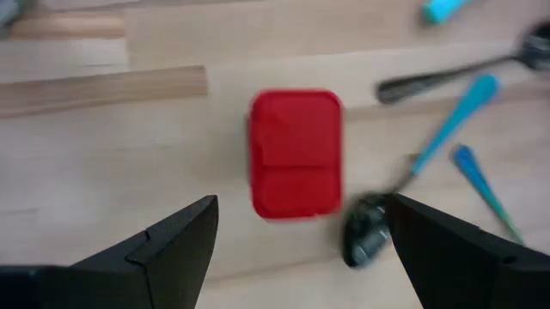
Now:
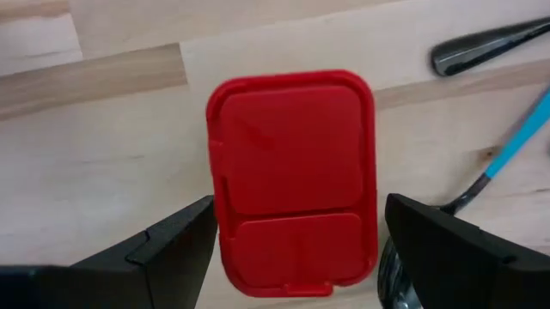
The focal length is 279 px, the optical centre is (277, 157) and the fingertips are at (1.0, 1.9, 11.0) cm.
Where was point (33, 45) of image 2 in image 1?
[93, 57]
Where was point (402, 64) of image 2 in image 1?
[358, 92]
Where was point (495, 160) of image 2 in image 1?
[419, 162]
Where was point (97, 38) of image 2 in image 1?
[144, 57]
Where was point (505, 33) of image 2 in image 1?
[423, 79]
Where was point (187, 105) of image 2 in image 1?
[207, 110]
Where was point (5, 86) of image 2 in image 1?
[65, 86]
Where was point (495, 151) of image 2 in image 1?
[417, 156]
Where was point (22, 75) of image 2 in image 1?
[80, 79]
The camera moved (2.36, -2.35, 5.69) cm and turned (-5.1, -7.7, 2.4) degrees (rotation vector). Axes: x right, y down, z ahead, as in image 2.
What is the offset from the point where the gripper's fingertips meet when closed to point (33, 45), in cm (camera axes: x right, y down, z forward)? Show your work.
Match in image 1: (93, 57)
Lens distortion: small
With the camera's turn undone = (93, 57) rotated by (5.1, 7.7, -2.4) degrees = (133, 44)
Shift in x = 133 - 33 = 100 px
Pixels from centre = 133 - 277 = -144 px
Depth = (focal length × move right - pixels from centre × move ahead) / shift = (279 × 2.36 - (-144) × 5.69) / 100 = (658.44 - (-819.36)) / 100 = 1477.8 / 100 = 14.8 cm
Right of the camera ≈ -13.1 cm
Down from the camera ≈ -6.0 cm
Offset = (right, down, depth) - fingertips = (-13.1, -6.0, 14.8) - (1.0, 1.9, 11.0) = (-14.1, -7.9, 3.8) cm
Between the fingers? no
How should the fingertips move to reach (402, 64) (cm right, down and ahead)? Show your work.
Match in image 1: (358, 92)
Lens distortion: small
With the camera's turn undone = (358, 92) rotated by (5.1, 7.7, -2.4) degrees = (400, 57)
Shift in y = 57 - 64 = -7 px, too small to triangulate
Depth ≈ 15.1 cm
Right of the camera = (x - centre x) × depth / focal length = (402 - 277) × 15.1 / 279 = 6.8 cm
Down from the camera = (y - centre y) × depth / focal length = (64 - 157) × 15.1 / 279 = -5.0 cm
Offset = (right, down, depth) - fingertips = (6.8, -5.0, 15.1) - (1.0, 1.9, 11.0) = (5.8, -6.9, 4.1) cm
Between the fingers? no
